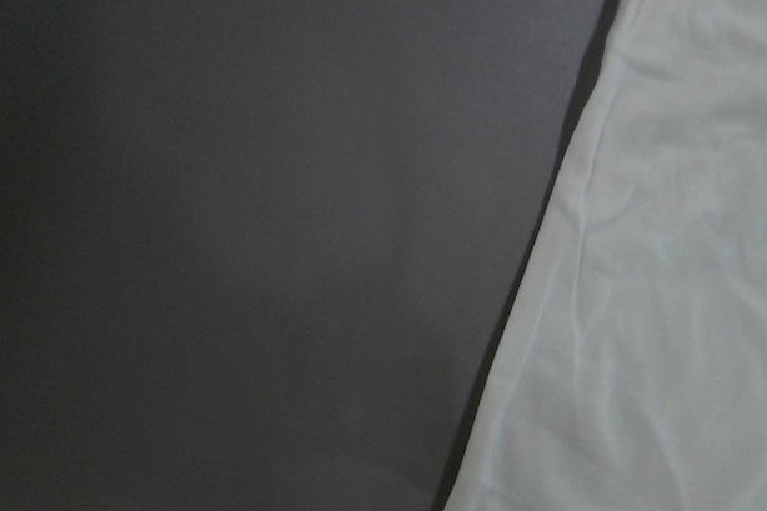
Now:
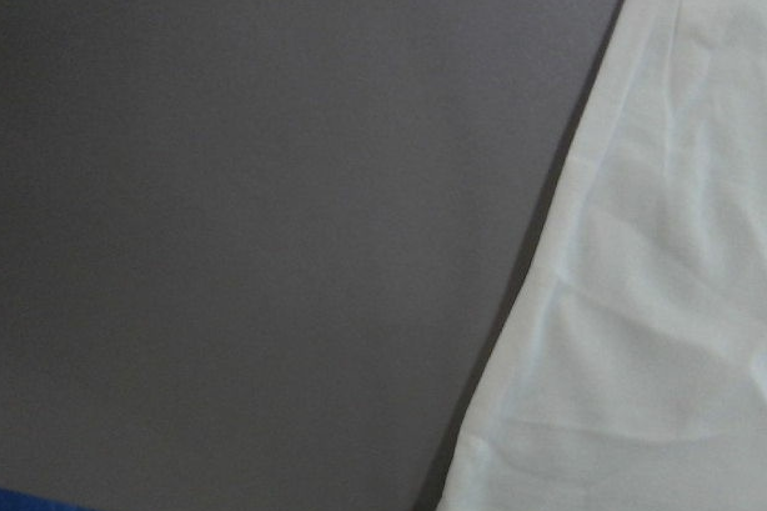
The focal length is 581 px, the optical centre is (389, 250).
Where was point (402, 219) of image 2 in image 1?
[344, 435]
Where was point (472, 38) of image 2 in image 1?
[407, 273]
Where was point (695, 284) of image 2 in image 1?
[605, 481]
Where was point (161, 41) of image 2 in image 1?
[131, 288]
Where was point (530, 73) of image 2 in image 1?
[457, 301]
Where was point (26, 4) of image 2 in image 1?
[10, 259]
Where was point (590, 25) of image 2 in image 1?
[509, 258]
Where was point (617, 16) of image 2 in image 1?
[533, 249]
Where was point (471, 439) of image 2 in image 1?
out of view
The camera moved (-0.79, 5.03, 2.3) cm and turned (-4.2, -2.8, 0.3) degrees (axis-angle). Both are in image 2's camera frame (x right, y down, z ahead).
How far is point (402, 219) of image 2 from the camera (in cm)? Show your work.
In image 1: (344, 435)
Lens distortion: small
With the camera's turn undone = (344, 435) rotated by (4.2, 2.8, -0.3) degrees = (374, 389)
Parallax in y = 389 - 219 = 170 px
Pixels from centre = 389 - 250 = 139 px
Depth = (focal length * move down - pixels from centre * move ahead) / parallax = (581 * 5.03 - 139 * 2.3) / 170 = (2922.43 - 319.7) / 170 = 2602.73 / 170 = 15.3 cm
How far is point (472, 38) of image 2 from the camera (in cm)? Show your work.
In image 1: (407, 273)
Lens distortion: small
With the camera's turn undone = (407, 273) rotated by (4.2, 2.8, -0.3) degrees = (436, 230)
Parallax in y = 230 - 38 = 192 px
Pixels from centre = 230 - 250 = -20 px
Depth = (focal length * move down - pixels from centre * move ahead) / parallax = (581 * 5.03 - (-20) * 2.3) / 192 = (2922.43 - (-46)) / 192 = 2968.43 / 192 = 15.5 cm
